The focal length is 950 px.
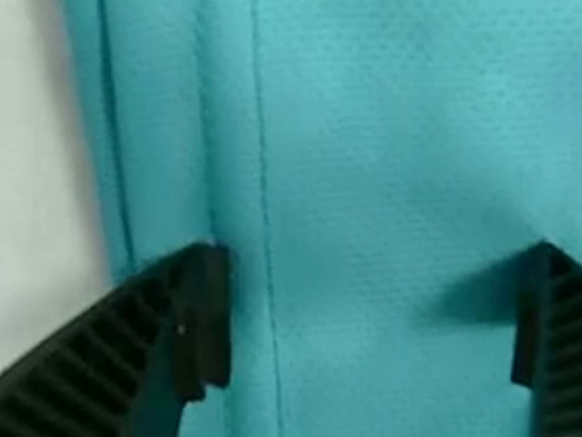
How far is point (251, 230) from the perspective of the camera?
127 mm

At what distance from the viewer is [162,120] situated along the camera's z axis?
0.12m

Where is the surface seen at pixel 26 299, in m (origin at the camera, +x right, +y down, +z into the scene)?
(-0.037, 0.011, 0.132)

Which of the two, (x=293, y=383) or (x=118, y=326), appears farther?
(x=293, y=383)

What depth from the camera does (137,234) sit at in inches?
5.06

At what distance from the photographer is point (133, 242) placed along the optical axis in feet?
0.42

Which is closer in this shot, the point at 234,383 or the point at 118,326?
the point at 118,326

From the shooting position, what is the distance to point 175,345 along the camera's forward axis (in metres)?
0.12

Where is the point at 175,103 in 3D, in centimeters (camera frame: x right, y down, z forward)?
(-1.5, -1.5, 12.2)

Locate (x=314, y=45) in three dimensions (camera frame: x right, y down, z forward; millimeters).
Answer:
(3, -22, 118)

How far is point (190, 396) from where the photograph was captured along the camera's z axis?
12.4 centimetres

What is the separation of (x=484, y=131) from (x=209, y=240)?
3.9 centimetres

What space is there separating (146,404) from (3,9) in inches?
2.12

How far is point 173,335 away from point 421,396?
0.137 feet

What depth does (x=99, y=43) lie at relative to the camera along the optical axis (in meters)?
0.12

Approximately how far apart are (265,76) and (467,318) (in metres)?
0.04

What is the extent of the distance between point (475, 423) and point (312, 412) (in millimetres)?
24

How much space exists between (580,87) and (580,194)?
15mm

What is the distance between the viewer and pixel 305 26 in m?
0.12

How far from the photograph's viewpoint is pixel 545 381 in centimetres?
10.2
